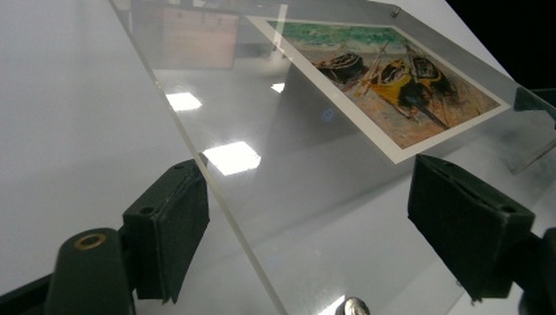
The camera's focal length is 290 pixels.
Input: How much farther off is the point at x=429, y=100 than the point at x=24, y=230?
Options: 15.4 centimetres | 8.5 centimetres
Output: 8.5 centimetres
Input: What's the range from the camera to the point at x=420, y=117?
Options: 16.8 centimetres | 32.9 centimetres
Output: 16.8 centimetres
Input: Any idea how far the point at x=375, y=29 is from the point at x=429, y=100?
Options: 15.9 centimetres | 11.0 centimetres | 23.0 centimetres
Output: 11.0 centimetres
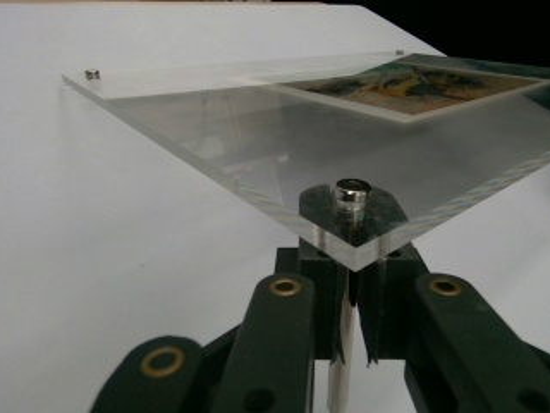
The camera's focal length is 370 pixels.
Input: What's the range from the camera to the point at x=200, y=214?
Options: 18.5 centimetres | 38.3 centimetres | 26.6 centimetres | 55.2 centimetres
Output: 18.5 centimetres
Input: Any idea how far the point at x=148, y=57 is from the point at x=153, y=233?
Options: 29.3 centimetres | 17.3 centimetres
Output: 17.3 centimetres
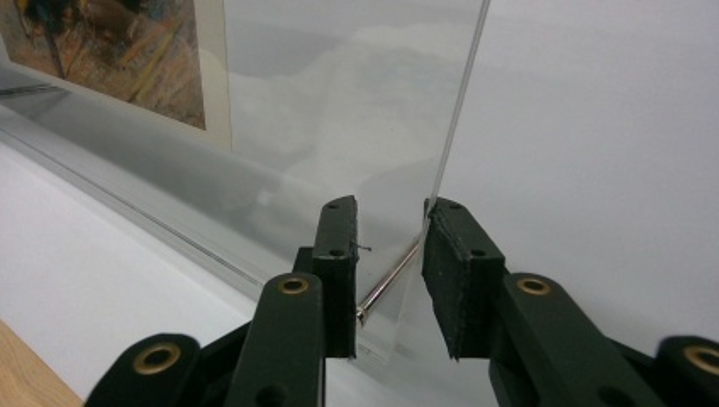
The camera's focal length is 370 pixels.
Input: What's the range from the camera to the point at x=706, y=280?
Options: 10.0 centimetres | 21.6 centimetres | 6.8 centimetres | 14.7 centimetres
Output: 14.7 centimetres
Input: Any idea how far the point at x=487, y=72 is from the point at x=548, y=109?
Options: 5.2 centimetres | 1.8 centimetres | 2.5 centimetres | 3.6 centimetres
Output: 5.2 centimetres
